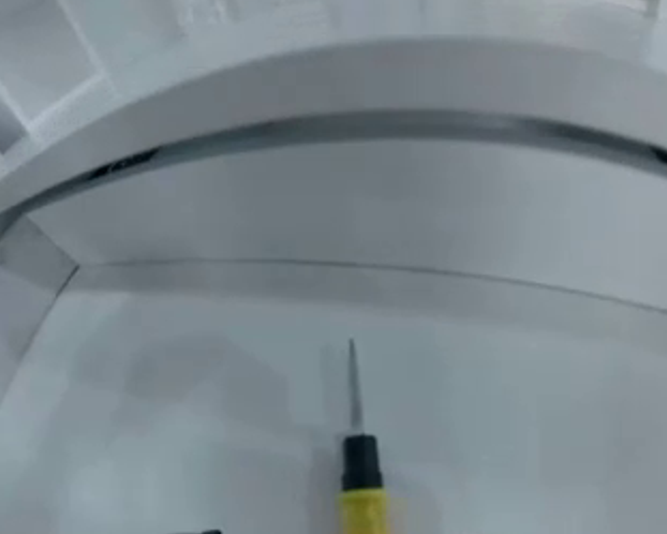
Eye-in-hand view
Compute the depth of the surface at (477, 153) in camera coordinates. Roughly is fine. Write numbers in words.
Five inches.

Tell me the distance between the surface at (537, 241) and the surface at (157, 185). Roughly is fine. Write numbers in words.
Nine inches.

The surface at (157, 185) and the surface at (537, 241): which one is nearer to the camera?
The surface at (537, 241).

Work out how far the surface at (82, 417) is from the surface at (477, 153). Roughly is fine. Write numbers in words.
Eleven inches.

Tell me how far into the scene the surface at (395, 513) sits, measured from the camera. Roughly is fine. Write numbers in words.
Four inches.

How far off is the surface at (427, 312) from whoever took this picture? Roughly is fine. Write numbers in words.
Seven inches.

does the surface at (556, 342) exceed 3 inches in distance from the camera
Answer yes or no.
Yes.

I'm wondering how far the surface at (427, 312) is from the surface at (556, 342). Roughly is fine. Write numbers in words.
Three inches.

